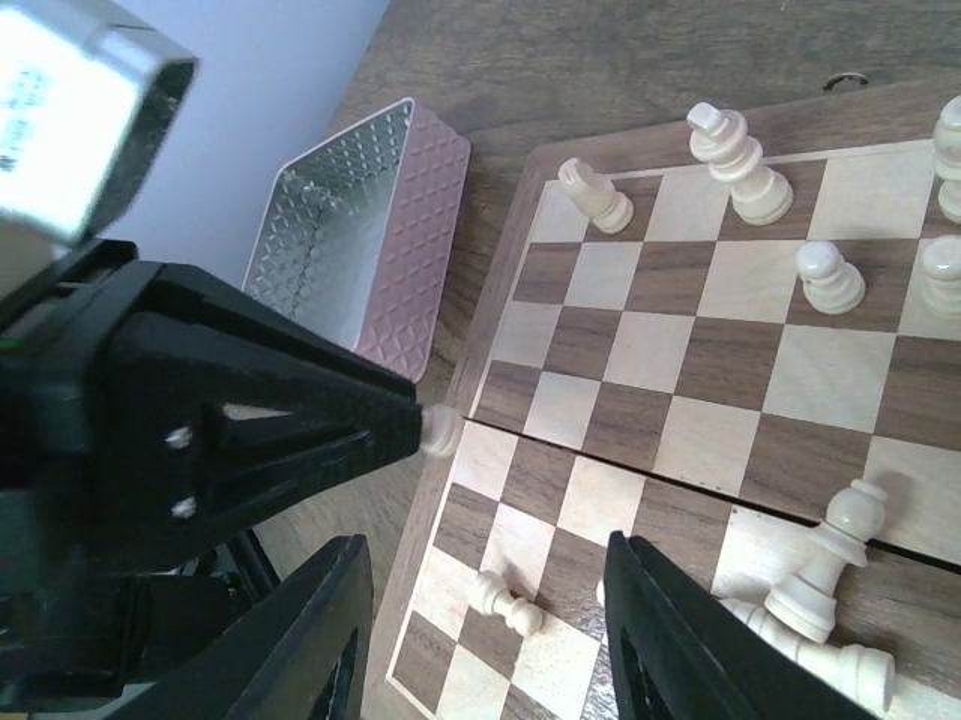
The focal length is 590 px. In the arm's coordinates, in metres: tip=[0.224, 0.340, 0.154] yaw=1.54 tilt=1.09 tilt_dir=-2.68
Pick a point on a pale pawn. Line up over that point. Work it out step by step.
Pale pawn: pixel (802, 600)
Spot straight below the gripper: (746, 608)
Offset right in the picture ≈ 0.020 m
Offset up in the picture ≈ 0.001 m
Picture right, in the arm's axes = (cos(yaw), sin(yaw)) = (cos(1.54), sin(1.54)) = (0.031, 1.000)
Picture up, in the arm's axes = (-sin(yaw), cos(yaw)) = (-1.000, 0.031)
Move = offset right * picture right + offset up * picture up = 0.020 * (0.031, 1.000) + 0.001 * (-1.000, 0.031) = (0.000, 0.020) m
Target = tip + move = (0.224, 0.340) + (0.000, 0.020) = (0.224, 0.360) m
Distance to move = sqrt(0.000^2 + 0.020^2) = 0.02000 m
Lined up before the move (within 0.02 m)? 0.02000 >= 0.02, so no
